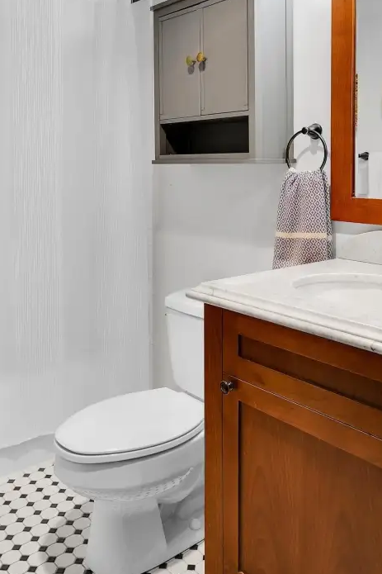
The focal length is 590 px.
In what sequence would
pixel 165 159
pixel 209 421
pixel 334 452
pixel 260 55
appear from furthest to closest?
pixel 165 159 > pixel 260 55 > pixel 209 421 > pixel 334 452

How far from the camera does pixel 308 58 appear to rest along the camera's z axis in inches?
73.6

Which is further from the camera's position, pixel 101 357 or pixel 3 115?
pixel 101 357

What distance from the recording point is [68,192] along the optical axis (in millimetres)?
2382

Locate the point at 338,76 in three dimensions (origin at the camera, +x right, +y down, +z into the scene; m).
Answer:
(0.45, -0.63, 1.76)

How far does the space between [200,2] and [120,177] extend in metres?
0.81

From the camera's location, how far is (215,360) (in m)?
1.44

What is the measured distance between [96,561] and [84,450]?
0.43 metres

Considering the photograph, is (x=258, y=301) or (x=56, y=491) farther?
(x=56, y=491)

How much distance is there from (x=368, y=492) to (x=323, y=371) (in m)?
0.24

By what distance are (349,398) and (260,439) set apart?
0.95 feet

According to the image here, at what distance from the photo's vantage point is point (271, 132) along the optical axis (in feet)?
6.17

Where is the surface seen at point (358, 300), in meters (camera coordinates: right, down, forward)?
(0.39, 0.03, 1.41)

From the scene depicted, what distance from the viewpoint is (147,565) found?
190 centimetres

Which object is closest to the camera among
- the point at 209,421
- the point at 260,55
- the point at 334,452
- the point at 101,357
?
the point at 334,452

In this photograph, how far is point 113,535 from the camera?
188 cm

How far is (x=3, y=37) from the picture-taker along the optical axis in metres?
2.15

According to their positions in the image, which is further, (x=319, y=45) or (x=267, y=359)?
(x=319, y=45)

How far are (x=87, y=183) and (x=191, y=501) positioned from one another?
4.22ft

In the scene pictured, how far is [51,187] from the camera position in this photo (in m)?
2.33

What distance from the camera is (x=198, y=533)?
2056 millimetres

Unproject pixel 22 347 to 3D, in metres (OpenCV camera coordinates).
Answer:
(-0.67, 0.24, 2.38)

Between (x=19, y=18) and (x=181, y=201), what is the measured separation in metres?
0.94
